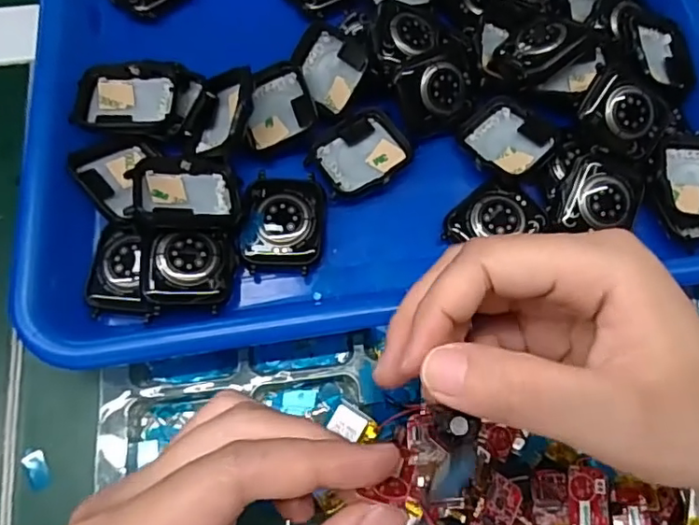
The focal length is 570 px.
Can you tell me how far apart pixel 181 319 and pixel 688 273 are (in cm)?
22.1

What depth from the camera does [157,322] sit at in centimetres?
24.3

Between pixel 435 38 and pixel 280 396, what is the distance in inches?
7.28

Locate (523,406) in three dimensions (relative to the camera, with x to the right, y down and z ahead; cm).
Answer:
(4.4, 3.6, 14.3)

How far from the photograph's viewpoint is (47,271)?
0.236 meters

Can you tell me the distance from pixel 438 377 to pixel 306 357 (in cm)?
11.3

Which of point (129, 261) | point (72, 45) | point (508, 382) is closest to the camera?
point (508, 382)

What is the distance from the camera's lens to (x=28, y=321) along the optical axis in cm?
22.4

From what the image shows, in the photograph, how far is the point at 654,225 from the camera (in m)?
0.251

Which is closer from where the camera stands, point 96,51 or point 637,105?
point 637,105

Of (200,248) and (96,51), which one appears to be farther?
(96,51)

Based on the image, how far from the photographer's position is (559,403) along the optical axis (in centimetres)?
14.4

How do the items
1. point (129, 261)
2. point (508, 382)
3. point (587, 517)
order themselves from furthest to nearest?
point (129, 261) → point (587, 517) → point (508, 382)

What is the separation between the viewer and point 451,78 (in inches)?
10.16

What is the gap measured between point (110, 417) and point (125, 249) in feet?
0.221

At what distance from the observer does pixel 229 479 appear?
0.479 feet

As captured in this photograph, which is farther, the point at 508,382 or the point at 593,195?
the point at 593,195

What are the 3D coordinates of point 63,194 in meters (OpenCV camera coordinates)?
(-0.119, -0.029, 0.246)

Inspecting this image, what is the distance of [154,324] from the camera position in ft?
0.799

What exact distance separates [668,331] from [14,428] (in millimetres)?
254

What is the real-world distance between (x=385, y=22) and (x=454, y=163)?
7.5cm

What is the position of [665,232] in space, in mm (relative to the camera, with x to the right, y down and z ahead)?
(146, -14, 250)

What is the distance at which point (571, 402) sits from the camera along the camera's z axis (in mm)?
144
